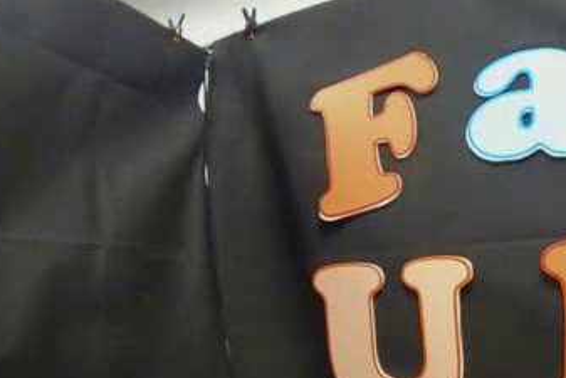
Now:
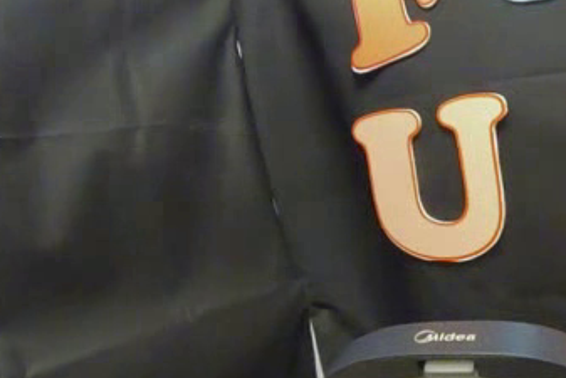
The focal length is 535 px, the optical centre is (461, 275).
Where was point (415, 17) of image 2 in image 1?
[387, 167]
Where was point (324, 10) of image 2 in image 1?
[297, 146]
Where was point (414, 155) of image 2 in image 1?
[374, 311]
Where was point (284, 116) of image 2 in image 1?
[245, 255]
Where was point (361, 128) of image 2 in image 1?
[322, 278]
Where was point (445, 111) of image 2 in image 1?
[410, 271]
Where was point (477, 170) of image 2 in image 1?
[438, 333]
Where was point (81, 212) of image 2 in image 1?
[35, 325]
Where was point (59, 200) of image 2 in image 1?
[15, 309]
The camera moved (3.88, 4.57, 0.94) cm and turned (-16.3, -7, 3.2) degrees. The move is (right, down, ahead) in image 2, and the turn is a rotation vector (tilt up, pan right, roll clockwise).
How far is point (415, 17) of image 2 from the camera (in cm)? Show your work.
Match in image 1: (387, 167)
Lens distortion: too large to triangulate
Estimated depth ≈ 89.4 cm
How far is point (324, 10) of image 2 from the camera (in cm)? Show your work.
Match in image 1: (297, 146)
Lens distortion: too large to triangulate
Estimated depth ≈ 100.1 cm
